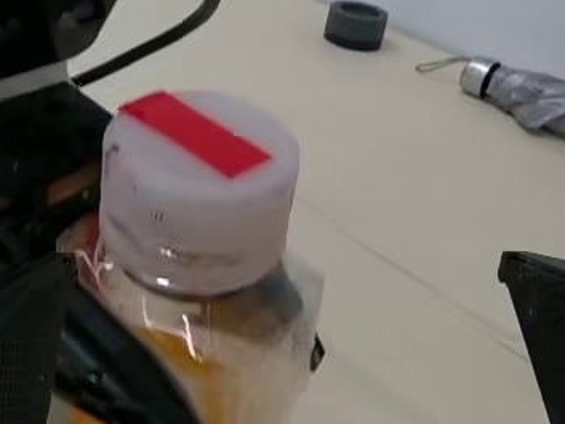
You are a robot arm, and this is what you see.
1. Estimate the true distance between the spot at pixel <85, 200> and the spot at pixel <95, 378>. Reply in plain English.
The real-world distance between the spot at pixel <85, 200> and the spot at pixel <95, 378> is approximately 5.5 cm.
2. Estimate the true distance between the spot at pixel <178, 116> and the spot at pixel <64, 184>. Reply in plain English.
The real-world distance between the spot at pixel <178, 116> and the spot at pixel <64, 184> is approximately 4.8 cm.
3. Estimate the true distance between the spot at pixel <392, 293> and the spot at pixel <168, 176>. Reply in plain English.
The real-world distance between the spot at pixel <392, 293> and the spot at pixel <168, 176> is approximately 26.1 cm.
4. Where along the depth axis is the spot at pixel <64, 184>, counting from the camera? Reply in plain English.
The z-distance from the camera to the spot at pixel <64, 184> is 16.0 cm.
